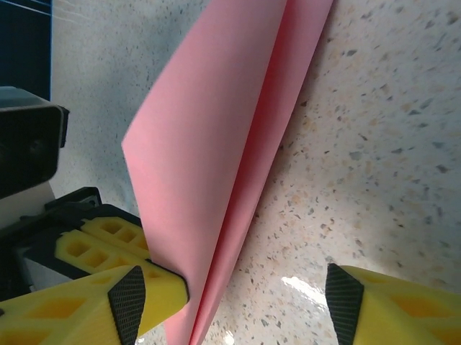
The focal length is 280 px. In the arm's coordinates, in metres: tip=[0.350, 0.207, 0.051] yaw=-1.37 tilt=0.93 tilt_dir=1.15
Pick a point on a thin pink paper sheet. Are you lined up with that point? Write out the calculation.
Thin pink paper sheet: pixel (202, 139)
Going straight down, the gripper lands at: (309, 255)
Gap right in the picture ≈ -0.014 m
Gap up in the picture ≈ 0.048 m
Picture right, in the arm's axes = (cos(yaw), sin(yaw)) = (cos(-1.37), sin(-1.37)) = (0.199, -0.980)
Picture up, in the arm's axes = (-sin(yaw), cos(yaw)) = (0.980, 0.199)
Move = gap right × picture right + gap up × picture up = -0.014 × (0.199, -0.980) + 0.048 × (0.980, 0.199) = (0.044, 0.023) m
New position = tip + move = (0.350, 0.207) + (0.044, 0.023) = (0.394, 0.230) m
Length of the move = √(0.044² + 0.023²) = 0.050 m
Lined up (within 0.02 m)? 0.050 ≥ 0.02, so no
